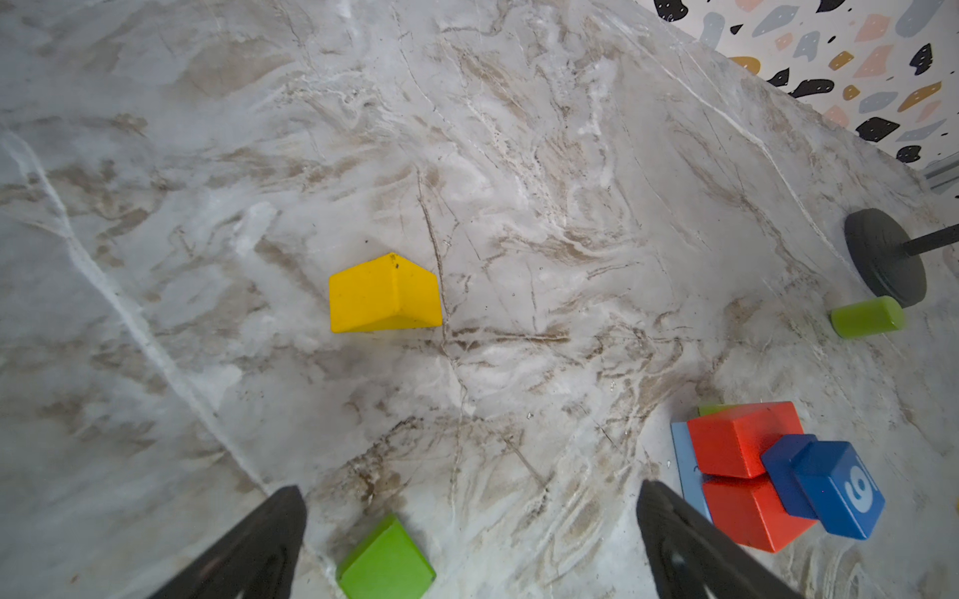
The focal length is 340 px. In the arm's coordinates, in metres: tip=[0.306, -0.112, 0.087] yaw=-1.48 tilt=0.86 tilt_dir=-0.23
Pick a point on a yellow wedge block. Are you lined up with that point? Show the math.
Yellow wedge block: pixel (384, 295)
Going straight down, the gripper lands at: (414, 481)
Offset right in the image ≈ -0.023 m
Offset up in the image ≈ 0.078 m
Image right, in the arm's axes = (cos(yaw), sin(yaw)) = (cos(-1.48), sin(-1.48)) = (0.091, -0.996)
Image up, in the arm's axes = (-sin(yaw), cos(yaw)) = (0.996, 0.091)
Move = offset right * image right + offset up * image up = -0.023 * (0.091, -0.996) + 0.078 * (0.996, 0.091) = (0.076, 0.030) m
Goal = tip + move = (0.306, -0.112) + (0.076, 0.030) = (0.382, -0.082) m
Length of the move = sqrt(0.076^2 + 0.030^2) = 0.082 m
Lined up (within 0.02 m)? 0.082 >= 0.02, so no
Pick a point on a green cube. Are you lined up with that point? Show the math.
Green cube: pixel (386, 563)
Going straight down, the gripper lands at: (414, 481)
Offset right in the image ≈ -0.012 m
Offset up in the image ≈ -0.027 m
Image right, in the arm's axes = (cos(yaw), sin(yaw)) = (cos(-1.48), sin(-1.48)) = (0.091, -0.996)
Image up, in the arm's axes = (-sin(yaw), cos(yaw)) = (0.996, 0.091)
Move = offset right * image right + offset up * image up = -0.012 * (0.091, -0.996) + (-0.027) * (0.996, 0.091) = (-0.028, 0.009) m
Goal = tip + move = (0.306, -0.112) + (-0.028, 0.009) = (0.278, -0.103) m
Length of the move = sqrt((-0.028)^2 + 0.009^2) = 0.029 m
Lined up (within 0.02 m)? 0.029 >= 0.02, so no
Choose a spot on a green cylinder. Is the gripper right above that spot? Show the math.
Green cylinder: pixel (866, 316)
Going straight down, the gripper lands at: (414, 481)
Offset right in the image ≈ 0.403 m
Offset up in the image ≈ 0.117 m
Image right, in the arm's axes = (cos(yaw), sin(yaw)) = (cos(-1.48), sin(-1.48)) = (0.091, -0.996)
Image up, in the arm's axes = (-sin(yaw), cos(yaw)) = (0.996, 0.091)
Move = offset right * image right + offset up * image up = 0.403 * (0.091, -0.996) + 0.117 * (0.996, 0.091) = (0.153, -0.391) m
Goal = tip + move = (0.306, -0.112) + (0.153, -0.391) = (0.459, -0.503) m
Length of the move = sqrt(0.153^2 + (-0.391)^2) = 0.420 m
Lined up (within 0.02 m)? 0.420 >= 0.02, so no
